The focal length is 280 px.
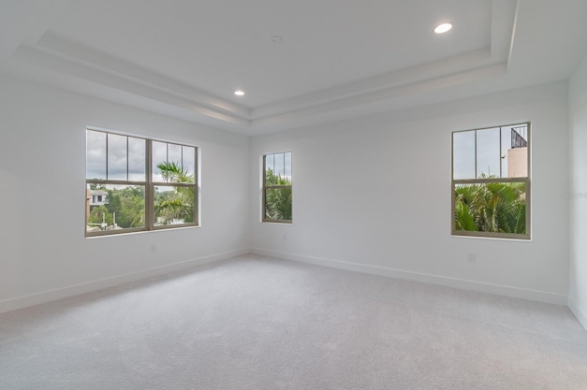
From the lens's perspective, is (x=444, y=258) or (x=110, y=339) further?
(x=444, y=258)

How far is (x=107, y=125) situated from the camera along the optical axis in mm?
3905

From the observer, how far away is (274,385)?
6.23 ft

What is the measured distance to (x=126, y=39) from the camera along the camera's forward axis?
285 cm

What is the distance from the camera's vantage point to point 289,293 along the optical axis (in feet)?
12.0

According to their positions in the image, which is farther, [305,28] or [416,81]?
[416,81]

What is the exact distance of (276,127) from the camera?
5.37 meters

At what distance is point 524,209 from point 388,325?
2691 millimetres

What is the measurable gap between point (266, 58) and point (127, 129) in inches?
92.8

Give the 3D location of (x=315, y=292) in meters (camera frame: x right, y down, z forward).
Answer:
(0.28, 1.27, 3.70)

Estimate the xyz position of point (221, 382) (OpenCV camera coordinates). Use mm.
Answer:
(-493, 1282, 1939)

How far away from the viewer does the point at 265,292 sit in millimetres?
3697

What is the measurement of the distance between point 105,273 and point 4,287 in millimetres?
992

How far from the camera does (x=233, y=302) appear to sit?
3343 mm

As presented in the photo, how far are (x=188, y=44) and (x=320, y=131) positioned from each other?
2759 millimetres

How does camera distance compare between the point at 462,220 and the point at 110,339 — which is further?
the point at 462,220

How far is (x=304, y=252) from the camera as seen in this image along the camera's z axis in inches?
211

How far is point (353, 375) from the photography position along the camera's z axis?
2.00m

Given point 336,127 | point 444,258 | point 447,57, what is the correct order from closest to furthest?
point 447,57
point 444,258
point 336,127

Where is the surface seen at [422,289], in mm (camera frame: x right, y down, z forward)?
(1742, 1275, 3807)

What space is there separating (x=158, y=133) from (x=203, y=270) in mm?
2345

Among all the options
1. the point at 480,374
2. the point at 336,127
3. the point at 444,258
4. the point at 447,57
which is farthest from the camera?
the point at 336,127

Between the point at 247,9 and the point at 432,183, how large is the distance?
323 centimetres
